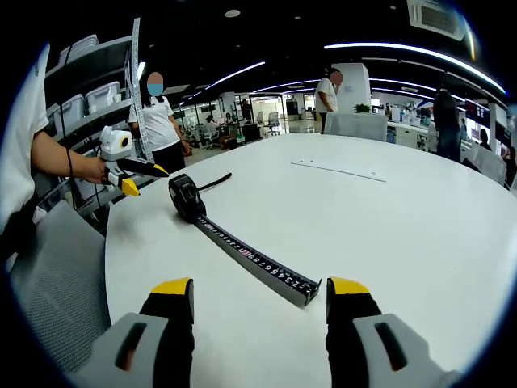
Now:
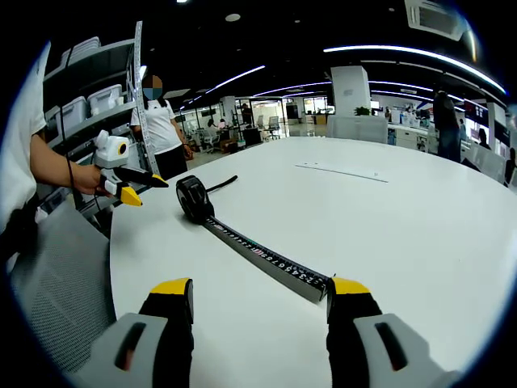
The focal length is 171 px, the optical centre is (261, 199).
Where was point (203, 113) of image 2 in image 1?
[202, 109]
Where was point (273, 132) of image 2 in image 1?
[273, 129]
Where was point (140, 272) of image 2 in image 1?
[132, 270]
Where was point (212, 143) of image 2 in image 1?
[212, 139]
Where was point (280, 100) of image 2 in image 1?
[280, 96]
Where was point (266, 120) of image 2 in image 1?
[266, 116]
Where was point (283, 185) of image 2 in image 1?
[276, 183]
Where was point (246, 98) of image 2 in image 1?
[246, 94]
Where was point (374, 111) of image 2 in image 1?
[374, 108]
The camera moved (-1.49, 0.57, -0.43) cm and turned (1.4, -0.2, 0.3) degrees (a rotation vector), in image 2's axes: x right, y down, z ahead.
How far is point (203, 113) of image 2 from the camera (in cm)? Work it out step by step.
Match in image 1: (202, 109)
Lens distortion: too large to triangulate
Depth ≈ 517.3 cm
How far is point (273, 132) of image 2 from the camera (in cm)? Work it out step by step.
Match in image 1: (273, 129)
Lens distortion: small
With the camera's turn undone = (273, 129) rotated by (-1.4, 0.2, -0.3) degrees = (273, 134)
Shift in y = 134 - 132 = 2 px, too small to triangulate
Depth ≈ 513.9 cm
